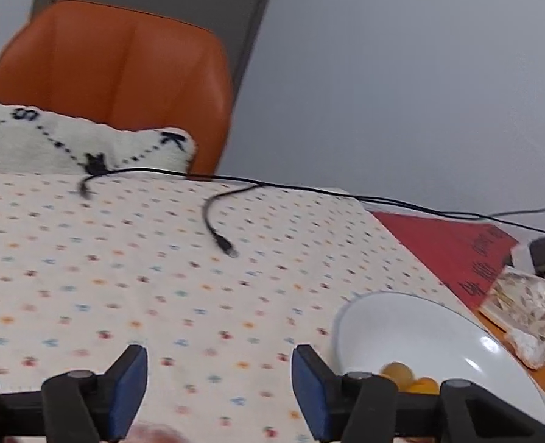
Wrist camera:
[INFO] the point at (256, 125) distance from viewpoint: 172 centimetres
[INFO] proximity winner the point at (131, 220) vs the point at (375, 117): the point at (131, 220)
[INFO] the point at (359, 122) depth (from camera): 130 centimetres
[INFO] the point at (363, 217) camera depth: 62 centimetres
[INFO] depth reading for the point at (383, 426): 8 centimetres
[INFO] distance from the point at (131, 220) to the point at (306, 108): 117 centimetres
